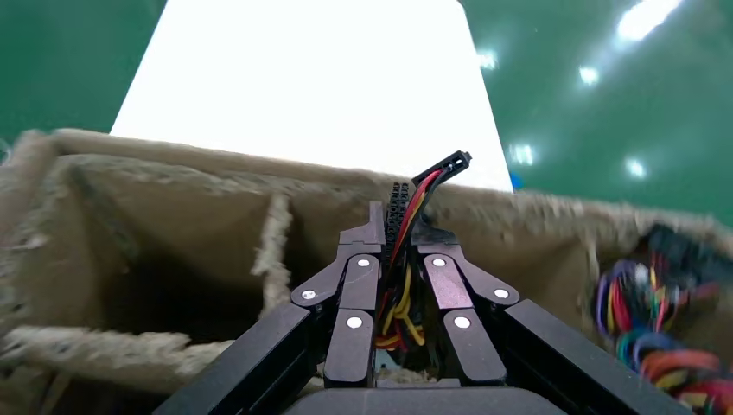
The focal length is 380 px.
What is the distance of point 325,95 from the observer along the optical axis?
61.3 cm

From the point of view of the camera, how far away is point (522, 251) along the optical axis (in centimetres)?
23.9

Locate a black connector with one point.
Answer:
(442, 166)

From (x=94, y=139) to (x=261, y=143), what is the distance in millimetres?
335

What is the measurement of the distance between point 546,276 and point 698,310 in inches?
3.41

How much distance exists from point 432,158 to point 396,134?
7.0 centimetres

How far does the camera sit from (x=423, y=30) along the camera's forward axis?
0.78 metres

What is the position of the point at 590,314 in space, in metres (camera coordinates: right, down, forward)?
(0.124, 0.057, 0.209)

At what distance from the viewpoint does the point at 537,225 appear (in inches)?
8.76

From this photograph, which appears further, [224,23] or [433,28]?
[433,28]

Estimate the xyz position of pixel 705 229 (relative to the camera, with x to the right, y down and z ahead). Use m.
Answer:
(0.210, 0.011, 0.233)

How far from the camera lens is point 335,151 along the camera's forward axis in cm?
55.5

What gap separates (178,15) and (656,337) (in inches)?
30.06

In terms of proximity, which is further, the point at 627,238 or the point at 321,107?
the point at 321,107

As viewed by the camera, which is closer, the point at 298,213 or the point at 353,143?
the point at 298,213

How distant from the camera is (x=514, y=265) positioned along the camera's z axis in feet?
0.83

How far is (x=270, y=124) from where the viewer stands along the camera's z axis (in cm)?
55.5

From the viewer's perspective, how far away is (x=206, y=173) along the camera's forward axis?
0.21m
